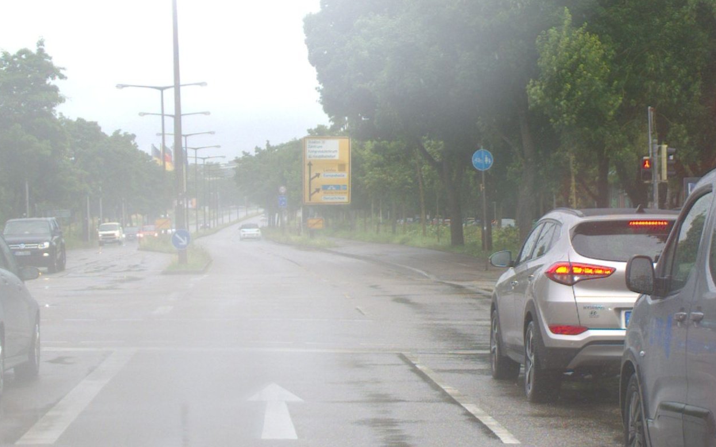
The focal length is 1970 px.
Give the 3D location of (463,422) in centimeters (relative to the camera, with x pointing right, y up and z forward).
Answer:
(77, -145, 1441)

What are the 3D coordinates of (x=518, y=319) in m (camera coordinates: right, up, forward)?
(1.53, -0.91, 18.76)

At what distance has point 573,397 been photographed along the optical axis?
15.8 metres

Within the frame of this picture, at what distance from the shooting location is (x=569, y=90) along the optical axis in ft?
185

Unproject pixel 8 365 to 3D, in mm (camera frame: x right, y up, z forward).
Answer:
(-2877, -1160, 16178)

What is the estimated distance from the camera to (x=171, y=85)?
5738 cm

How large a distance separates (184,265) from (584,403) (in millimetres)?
40734

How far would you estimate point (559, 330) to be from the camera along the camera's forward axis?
1589 cm

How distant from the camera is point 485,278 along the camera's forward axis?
51.8ft

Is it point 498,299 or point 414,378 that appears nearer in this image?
point 498,299

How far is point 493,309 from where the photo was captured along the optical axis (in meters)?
15.9

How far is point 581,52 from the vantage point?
183 feet

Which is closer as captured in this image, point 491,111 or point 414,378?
point 414,378

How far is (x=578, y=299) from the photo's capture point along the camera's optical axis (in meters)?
15.8

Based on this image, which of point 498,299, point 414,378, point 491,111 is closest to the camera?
point 498,299

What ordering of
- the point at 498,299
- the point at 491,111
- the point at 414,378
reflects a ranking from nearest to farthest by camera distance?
1. the point at 498,299
2. the point at 414,378
3. the point at 491,111

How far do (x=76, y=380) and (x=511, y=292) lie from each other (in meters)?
4.77

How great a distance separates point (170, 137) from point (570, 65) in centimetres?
1180

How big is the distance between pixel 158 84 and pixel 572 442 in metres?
44.8

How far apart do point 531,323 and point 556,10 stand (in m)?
46.7

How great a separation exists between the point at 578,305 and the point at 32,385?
4501 millimetres

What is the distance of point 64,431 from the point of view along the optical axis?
14.0 meters
